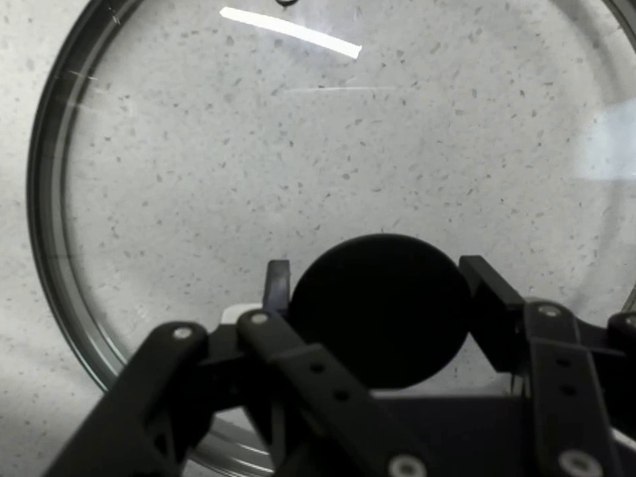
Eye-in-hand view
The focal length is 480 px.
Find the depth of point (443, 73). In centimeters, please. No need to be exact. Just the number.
20
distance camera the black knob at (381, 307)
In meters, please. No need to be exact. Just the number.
0.15
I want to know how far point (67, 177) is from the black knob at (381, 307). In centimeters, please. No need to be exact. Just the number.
15
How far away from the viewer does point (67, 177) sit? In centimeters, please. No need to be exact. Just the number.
21
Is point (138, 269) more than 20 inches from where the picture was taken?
nope
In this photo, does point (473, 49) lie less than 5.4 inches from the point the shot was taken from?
nope
